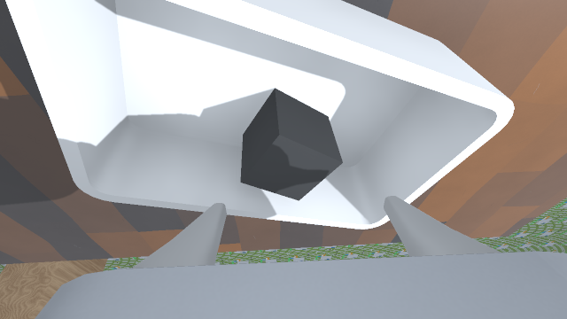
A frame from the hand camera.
<question>Are your fingers closer to the bin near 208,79 or the cube?</question>
<answer>the cube</answer>
<question>How far must the arm move sideways so the gripper is aligned with pixel 197,45?</question>
<answer>Roughly 1.9 inches left for pixel 197,45.</answer>
<question>What direction, left or right, puts the gripper in line with pixel 489,19?</question>
<answer>right</answer>
<question>Distance the end effector must still advance to draw even with pixel 13,190?</question>
<answer>Roughly 2.7 inches ahead of the tips.</answer>
